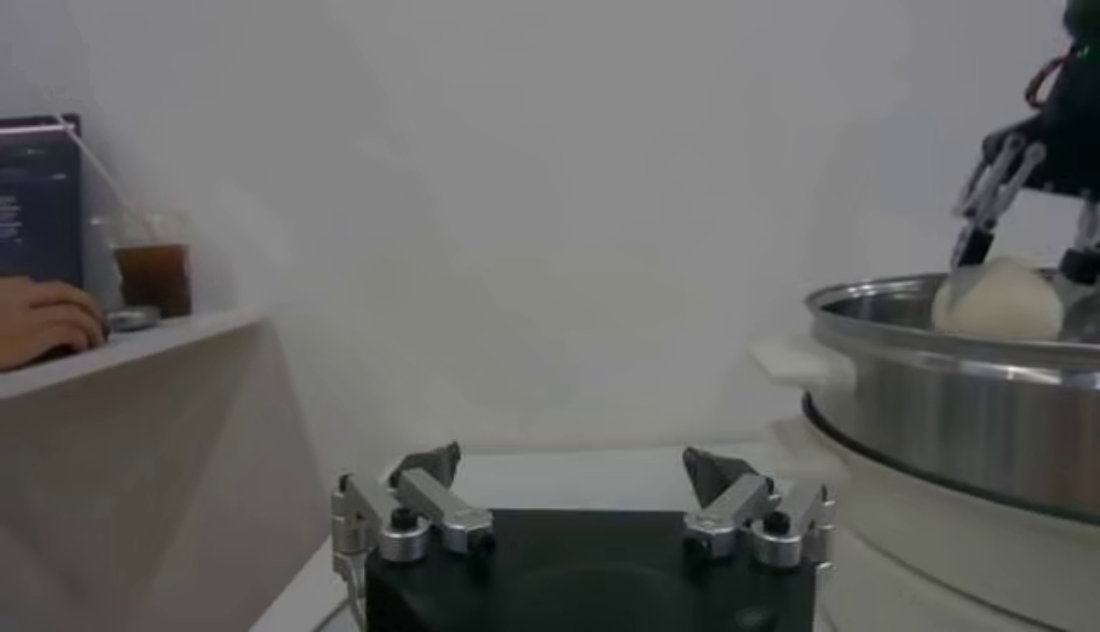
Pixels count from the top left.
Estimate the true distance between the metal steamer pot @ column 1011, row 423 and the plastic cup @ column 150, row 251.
79.9 centimeters.
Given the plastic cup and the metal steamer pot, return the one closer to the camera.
The metal steamer pot.
